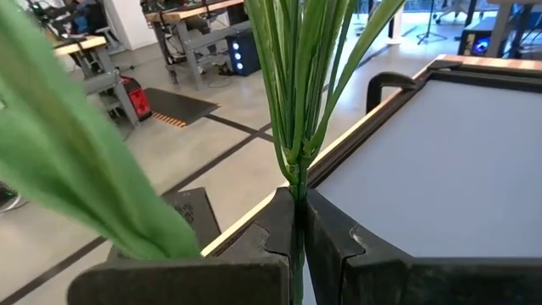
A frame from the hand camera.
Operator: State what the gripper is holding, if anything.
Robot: It is holding the stem of a green, artificial-looking plant.
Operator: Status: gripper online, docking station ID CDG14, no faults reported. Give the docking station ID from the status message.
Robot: CDG14
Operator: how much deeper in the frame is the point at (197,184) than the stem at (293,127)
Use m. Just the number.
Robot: 1.69
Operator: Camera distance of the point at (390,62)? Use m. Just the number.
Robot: 3.05
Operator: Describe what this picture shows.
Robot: A gripper's dark jaws are closed around a green artificial-looking plant above a light panel with a dark frame, with a workshop-like room of desks and equipment behind.
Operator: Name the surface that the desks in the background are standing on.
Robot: The pale floor
